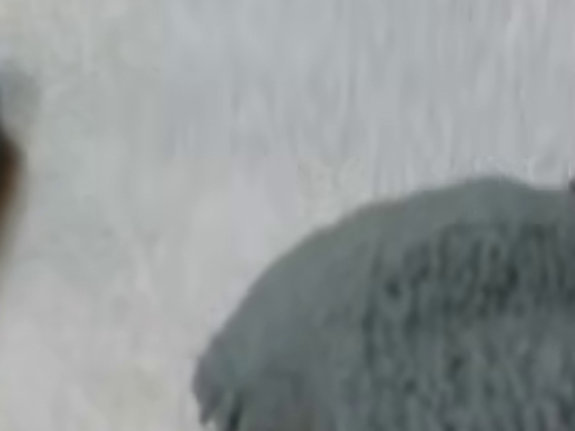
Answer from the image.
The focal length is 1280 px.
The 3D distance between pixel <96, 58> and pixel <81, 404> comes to 10.4cm.
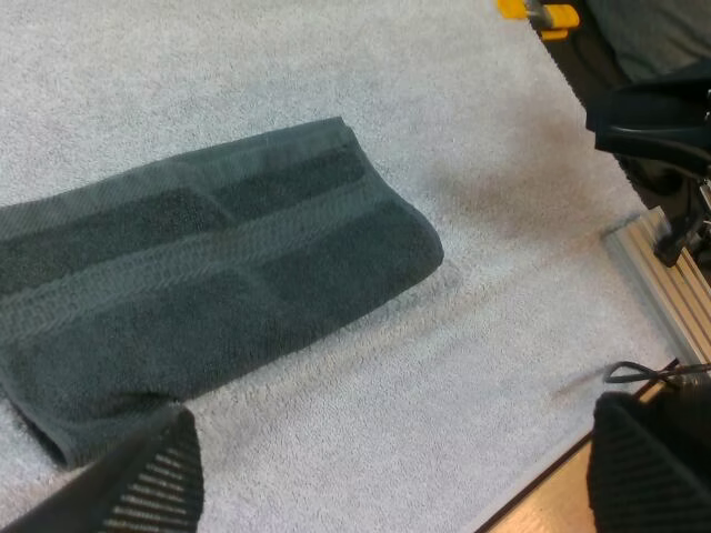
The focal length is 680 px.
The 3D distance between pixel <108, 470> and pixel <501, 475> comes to 41.2cm.
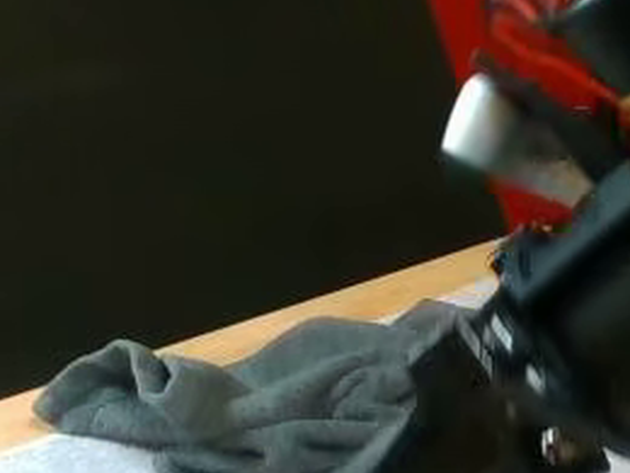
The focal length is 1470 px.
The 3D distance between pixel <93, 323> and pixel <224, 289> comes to 14.6cm.
